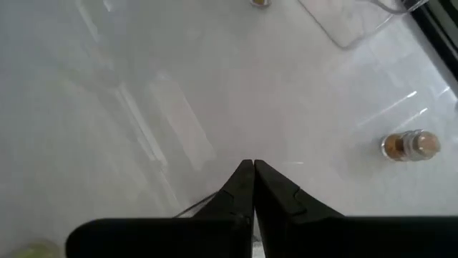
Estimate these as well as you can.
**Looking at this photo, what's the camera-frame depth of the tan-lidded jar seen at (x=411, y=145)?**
0.301 meters

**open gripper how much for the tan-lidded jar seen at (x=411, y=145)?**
0.039 meters

